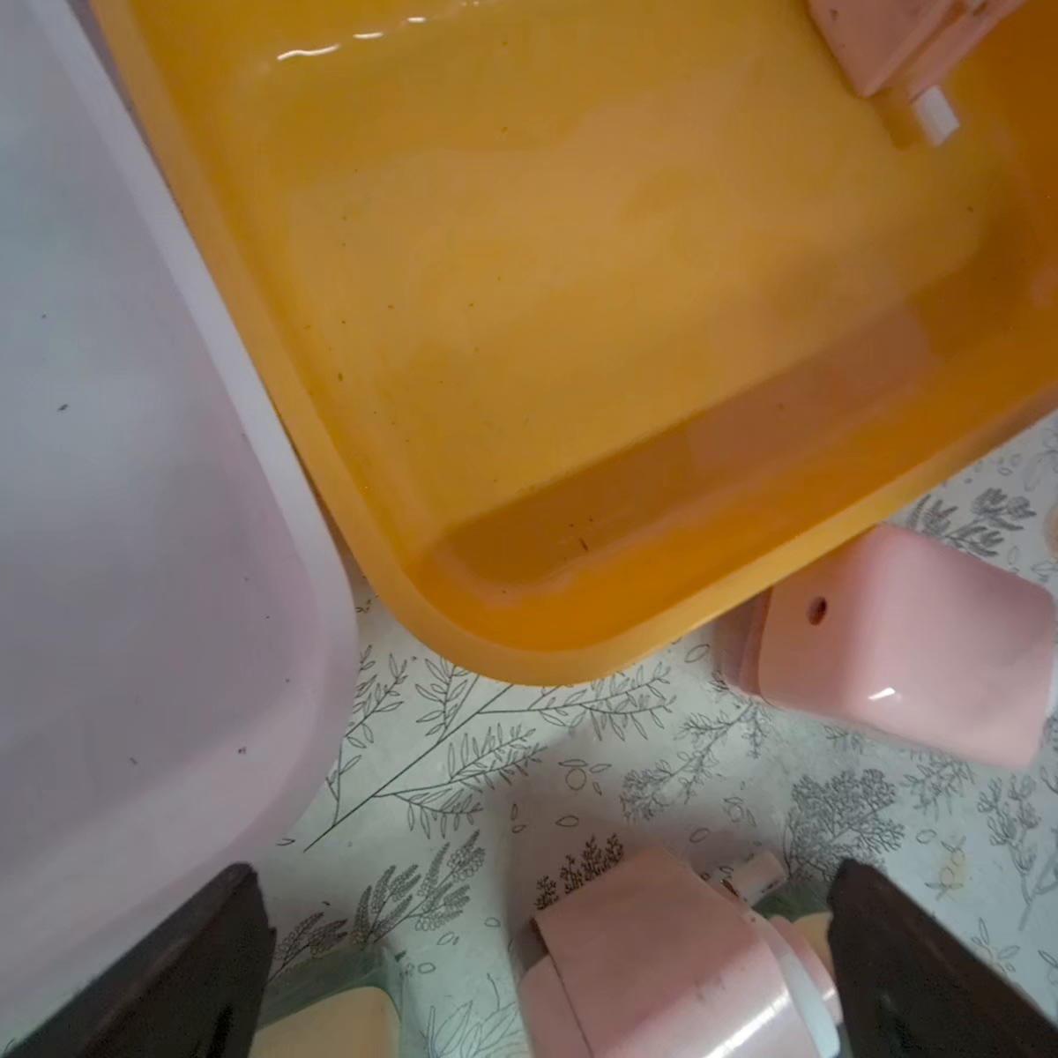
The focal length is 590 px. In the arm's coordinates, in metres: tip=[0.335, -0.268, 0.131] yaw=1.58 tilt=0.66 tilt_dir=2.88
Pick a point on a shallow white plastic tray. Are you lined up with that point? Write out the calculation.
Shallow white plastic tray: pixel (46, 619)
Going straight down, the gripper lands at: (489, 758)
Offset right in the picture ≈ -0.138 m
Offset up in the picture ≈ 0.044 m
Picture right, in the arm's axes = (cos(yaw), sin(yaw)) = (cos(1.58), sin(1.58)) = (-0.009, 1.000)
Picture up, in the arm's axes = (-sin(yaw), cos(yaw)) = (-1.000, -0.009)
Move = offset right × picture right + offset up × picture up = -0.138 × (-0.009, 1.000) + 0.044 × (-1.000, -0.009) = (-0.043, -0.138) m
New position = tip + move = (0.335, -0.268) + (-0.043, -0.138) = (0.292, -0.406) m
Distance to move = √((-0.043)² + (-0.138)²) = 0.145 m
Lined up (within 0.02 m)? 0.145 ≥ 0.02, so no
